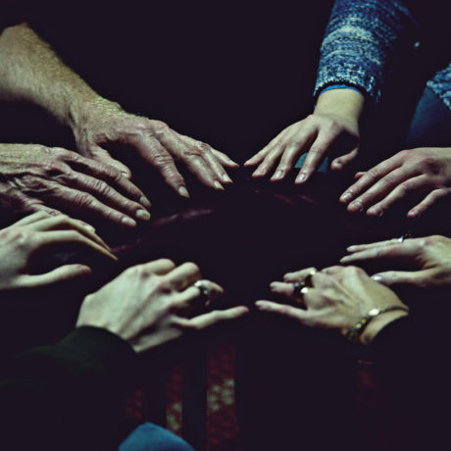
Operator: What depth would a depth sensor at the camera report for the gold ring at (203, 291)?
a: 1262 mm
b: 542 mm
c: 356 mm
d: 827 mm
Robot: b
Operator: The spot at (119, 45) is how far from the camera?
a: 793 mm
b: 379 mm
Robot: a
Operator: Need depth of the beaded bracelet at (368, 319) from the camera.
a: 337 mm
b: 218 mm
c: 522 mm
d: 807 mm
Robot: c
